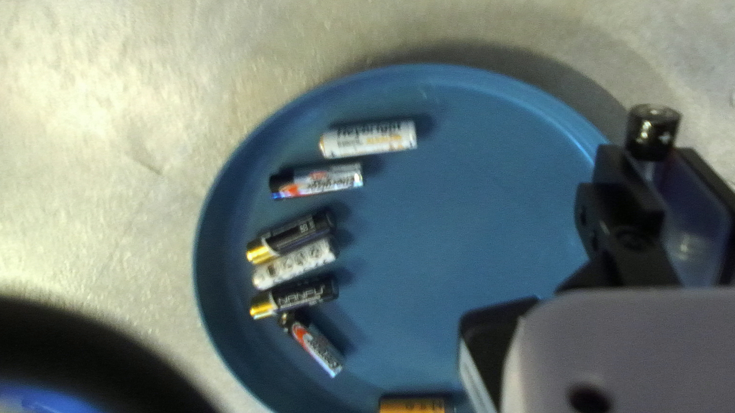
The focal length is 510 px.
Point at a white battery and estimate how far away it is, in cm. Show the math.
Position in the image: (374, 137)
Edge pixels: (319, 144), (415, 133)
Apparent size = √((415 - 319)² + (144 - 133)²) = 97 px
Physical size ≈ 4.9 cm
Distance from the camera = focal length × physical size / apparent size = 510 × 4.9 / 97 = 25.8 cm
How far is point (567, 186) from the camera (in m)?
0.283
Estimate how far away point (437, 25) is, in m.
0.253
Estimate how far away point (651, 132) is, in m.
0.141
